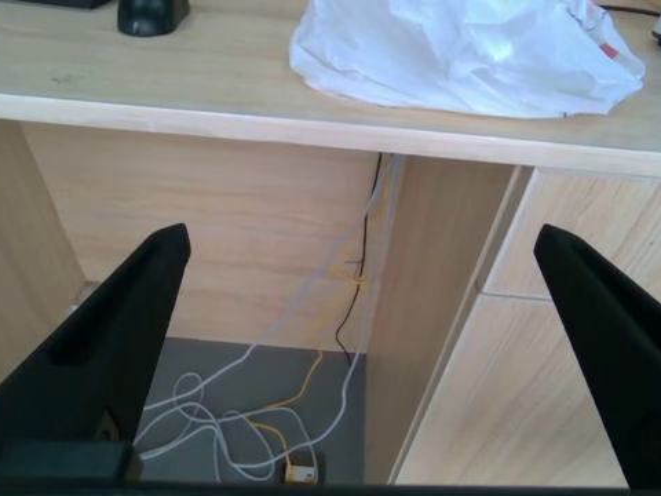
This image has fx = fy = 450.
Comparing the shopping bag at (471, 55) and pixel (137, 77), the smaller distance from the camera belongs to the shopping bag at (471, 55).
